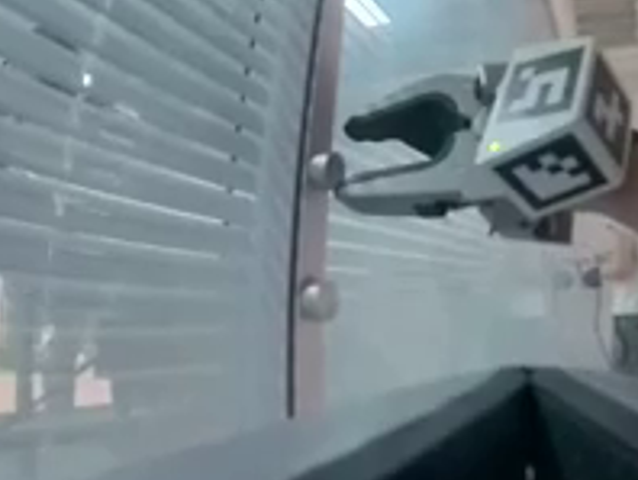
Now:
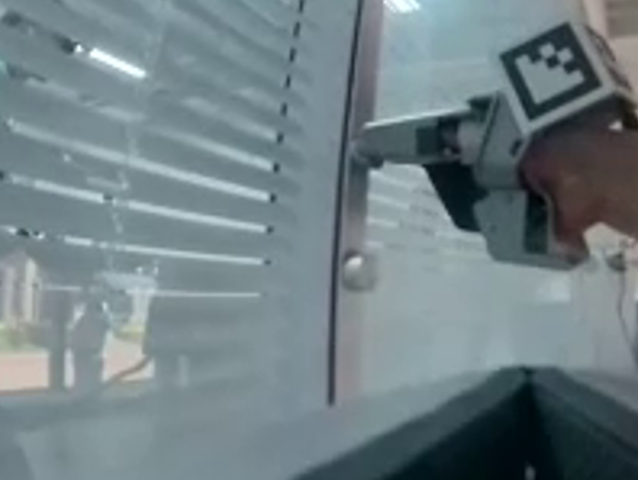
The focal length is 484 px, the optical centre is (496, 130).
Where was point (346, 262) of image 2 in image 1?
[303, 291]
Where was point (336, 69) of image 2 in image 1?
[293, 86]
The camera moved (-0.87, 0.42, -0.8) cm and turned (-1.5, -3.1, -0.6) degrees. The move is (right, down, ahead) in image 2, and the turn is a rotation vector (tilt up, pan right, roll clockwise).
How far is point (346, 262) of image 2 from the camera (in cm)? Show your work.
Match in image 1: (303, 291)
Lens distortion: too large to triangulate
Estimated depth ≈ 35.0 cm
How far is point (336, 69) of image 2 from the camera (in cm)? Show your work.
Match in image 1: (293, 86)
Lens distortion: too large to triangulate
Estimated depth ≈ 39.7 cm
